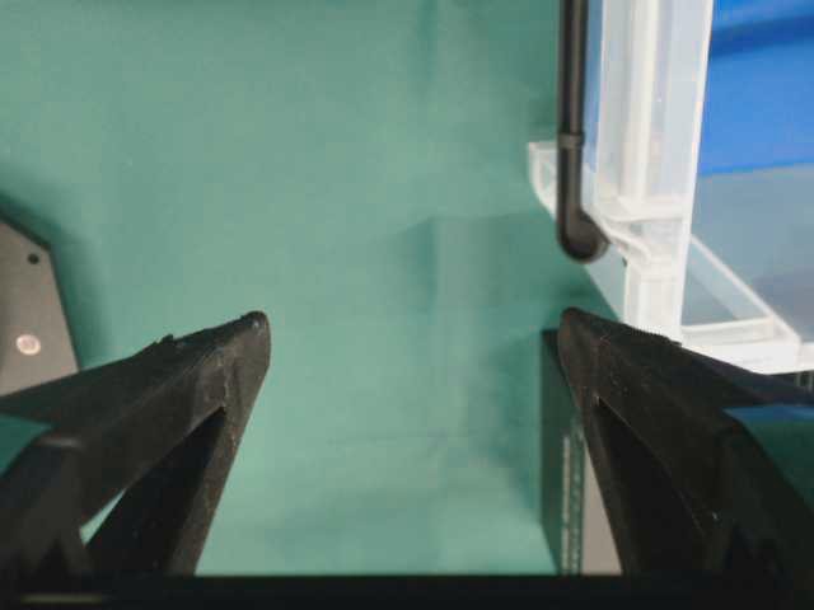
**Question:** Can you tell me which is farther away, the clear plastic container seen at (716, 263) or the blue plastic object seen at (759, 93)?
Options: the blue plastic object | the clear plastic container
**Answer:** the blue plastic object

